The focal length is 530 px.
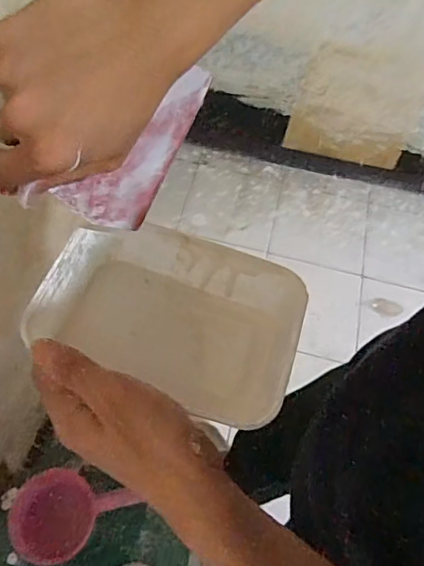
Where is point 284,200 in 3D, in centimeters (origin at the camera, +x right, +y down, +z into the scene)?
(25.2, -29.1, 182.8)

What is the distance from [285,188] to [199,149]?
1.146 feet

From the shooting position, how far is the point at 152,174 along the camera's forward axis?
0.361 m

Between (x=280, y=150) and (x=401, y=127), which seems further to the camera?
(x=280, y=150)

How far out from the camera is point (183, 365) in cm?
38.2

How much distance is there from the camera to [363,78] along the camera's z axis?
5.121 ft

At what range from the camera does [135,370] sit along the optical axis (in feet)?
1.220

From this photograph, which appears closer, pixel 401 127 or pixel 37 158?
pixel 37 158

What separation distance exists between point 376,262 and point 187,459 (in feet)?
5.023

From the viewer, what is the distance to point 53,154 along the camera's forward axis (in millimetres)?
266

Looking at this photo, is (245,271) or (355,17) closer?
(245,271)

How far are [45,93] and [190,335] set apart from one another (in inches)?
8.13

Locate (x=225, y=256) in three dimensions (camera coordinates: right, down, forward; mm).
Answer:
(10, -20, 383)

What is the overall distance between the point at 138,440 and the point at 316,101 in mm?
1556

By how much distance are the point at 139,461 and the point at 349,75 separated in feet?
5.024

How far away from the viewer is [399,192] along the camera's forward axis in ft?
6.146

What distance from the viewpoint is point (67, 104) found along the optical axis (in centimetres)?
25.7

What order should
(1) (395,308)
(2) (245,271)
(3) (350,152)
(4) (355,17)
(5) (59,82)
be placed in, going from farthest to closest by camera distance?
(3) (350,152) → (1) (395,308) → (4) (355,17) → (2) (245,271) → (5) (59,82)

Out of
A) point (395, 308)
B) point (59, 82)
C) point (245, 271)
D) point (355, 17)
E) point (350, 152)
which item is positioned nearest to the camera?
point (59, 82)

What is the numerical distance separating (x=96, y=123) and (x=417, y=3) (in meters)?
1.355

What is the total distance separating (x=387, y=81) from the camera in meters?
1.550

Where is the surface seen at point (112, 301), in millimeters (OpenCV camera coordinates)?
(-74, 13, 391)

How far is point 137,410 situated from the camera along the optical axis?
305mm
